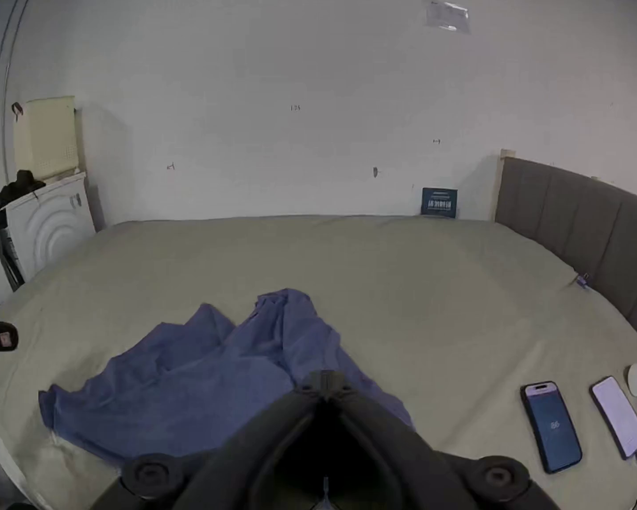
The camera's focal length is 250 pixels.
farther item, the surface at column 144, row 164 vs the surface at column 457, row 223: the surface at column 144, row 164
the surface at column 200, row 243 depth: 80.7 centimeters
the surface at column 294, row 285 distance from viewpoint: 55.5 centimeters
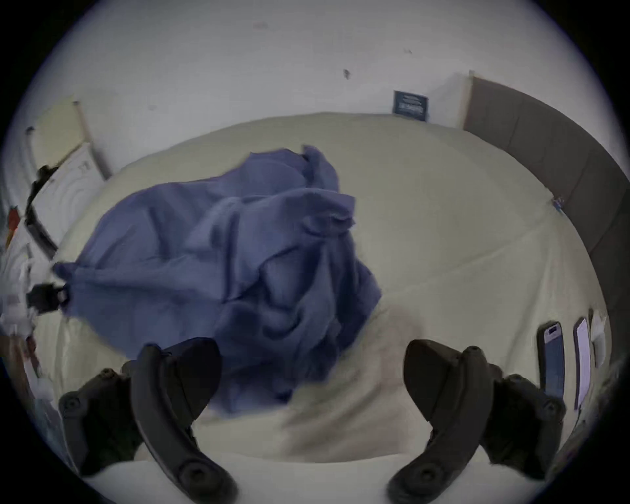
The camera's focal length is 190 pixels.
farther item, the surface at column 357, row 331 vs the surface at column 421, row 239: the surface at column 421, row 239
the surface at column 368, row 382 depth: 10.3 centimeters
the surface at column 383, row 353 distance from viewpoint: 11.5 centimeters
